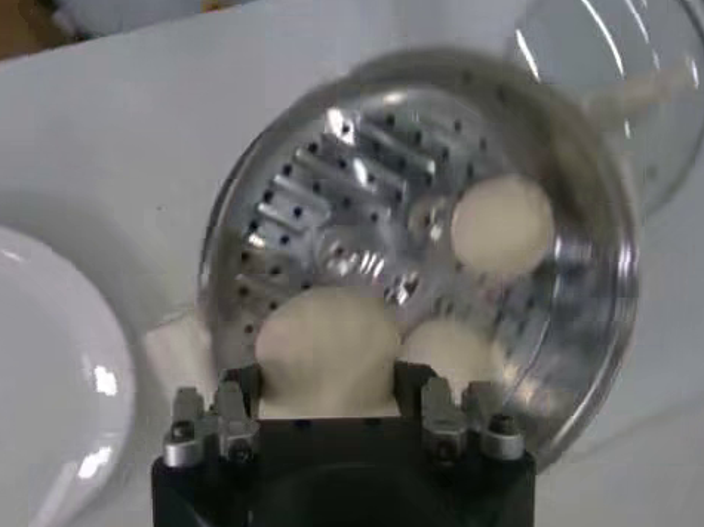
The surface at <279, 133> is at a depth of 12.8 inches.
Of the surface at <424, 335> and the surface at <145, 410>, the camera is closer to the surface at <424, 335>.
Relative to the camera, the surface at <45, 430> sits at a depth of 17.6 inches.
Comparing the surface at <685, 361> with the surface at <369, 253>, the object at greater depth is the surface at <685, 361>.
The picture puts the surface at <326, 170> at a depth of 14.1 inches.
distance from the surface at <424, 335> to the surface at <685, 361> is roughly 20.0 inches
